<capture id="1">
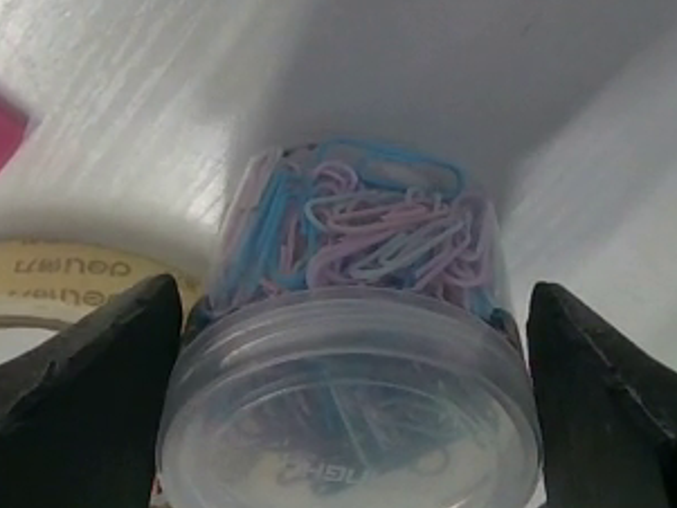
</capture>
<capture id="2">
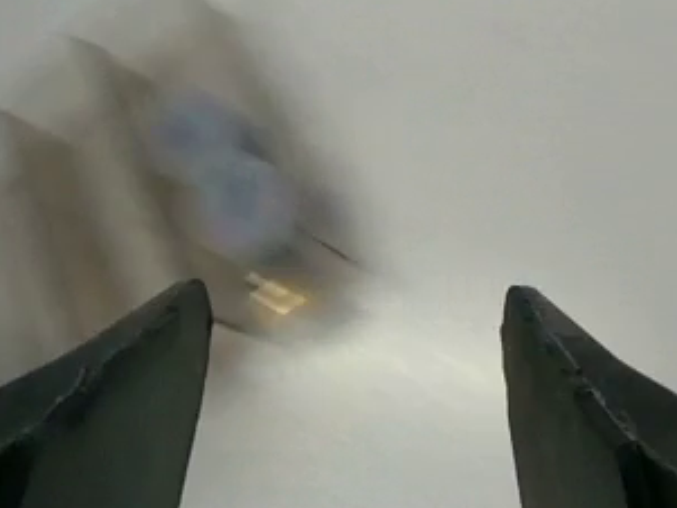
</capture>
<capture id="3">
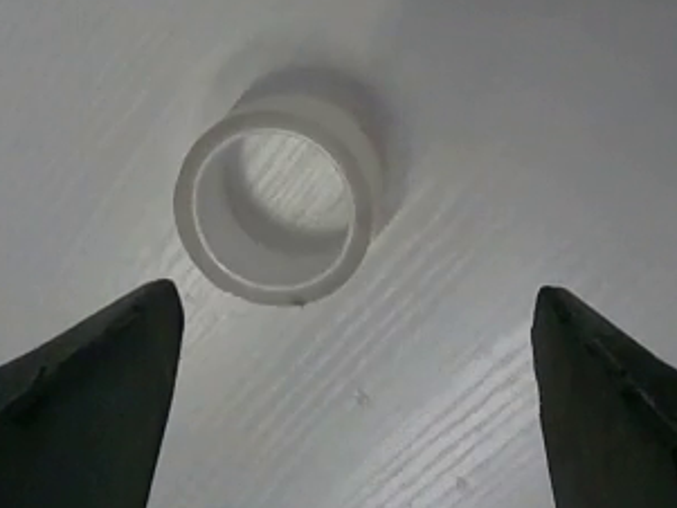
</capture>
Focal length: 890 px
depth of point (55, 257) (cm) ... 25.1
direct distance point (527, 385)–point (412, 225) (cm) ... 5.4
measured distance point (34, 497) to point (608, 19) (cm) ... 15.3
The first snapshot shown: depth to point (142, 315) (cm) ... 13.1
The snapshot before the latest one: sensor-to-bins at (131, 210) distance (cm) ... 62.8
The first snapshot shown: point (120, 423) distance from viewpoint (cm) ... 12.1
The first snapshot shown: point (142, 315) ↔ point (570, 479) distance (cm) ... 6.4
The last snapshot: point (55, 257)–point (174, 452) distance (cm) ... 6.8
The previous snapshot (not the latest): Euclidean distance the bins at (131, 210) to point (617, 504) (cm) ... 58.0
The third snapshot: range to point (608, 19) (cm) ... 19.1
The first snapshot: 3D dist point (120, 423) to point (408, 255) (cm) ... 5.0
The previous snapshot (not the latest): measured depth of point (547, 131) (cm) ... 51.1
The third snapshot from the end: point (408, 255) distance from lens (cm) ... 14.1
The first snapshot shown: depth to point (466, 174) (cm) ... 16.7
